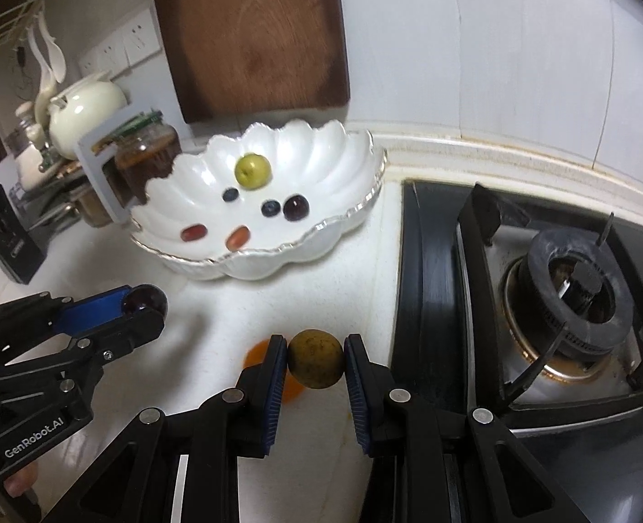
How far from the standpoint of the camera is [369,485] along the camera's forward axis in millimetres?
126

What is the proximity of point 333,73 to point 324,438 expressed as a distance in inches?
14.45

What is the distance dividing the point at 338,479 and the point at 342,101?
0.378 meters

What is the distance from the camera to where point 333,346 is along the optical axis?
112 mm

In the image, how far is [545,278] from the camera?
15.6 centimetres

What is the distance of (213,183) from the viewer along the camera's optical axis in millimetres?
362

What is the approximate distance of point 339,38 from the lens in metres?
0.252

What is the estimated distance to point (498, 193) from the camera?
1.003ft

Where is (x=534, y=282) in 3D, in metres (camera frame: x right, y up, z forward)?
(0.149, -0.013, 0.155)

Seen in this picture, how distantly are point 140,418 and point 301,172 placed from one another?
1.159ft

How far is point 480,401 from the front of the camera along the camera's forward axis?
0.127 metres

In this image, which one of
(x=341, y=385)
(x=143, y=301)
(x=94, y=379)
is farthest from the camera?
(x=341, y=385)

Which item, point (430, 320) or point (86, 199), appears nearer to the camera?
point (430, 320)

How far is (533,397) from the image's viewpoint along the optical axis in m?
0.138

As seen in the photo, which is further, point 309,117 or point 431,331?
point 309,117

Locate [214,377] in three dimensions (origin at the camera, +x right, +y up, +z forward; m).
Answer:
(-0.082, -0.089, 0.192)

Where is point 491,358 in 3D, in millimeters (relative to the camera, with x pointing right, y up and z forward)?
(98, -54, 133)

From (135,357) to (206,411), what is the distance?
20.4 cm

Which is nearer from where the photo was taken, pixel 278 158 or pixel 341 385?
pixel 341 385

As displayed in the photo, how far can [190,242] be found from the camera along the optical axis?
28.9 cm

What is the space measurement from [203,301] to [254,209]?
5.22 inches

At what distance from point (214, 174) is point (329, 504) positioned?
393 mm

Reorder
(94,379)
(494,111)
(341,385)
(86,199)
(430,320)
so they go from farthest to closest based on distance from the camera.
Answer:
(86,199) → (494,111) → (430,320) → (341,385) → (94,379)
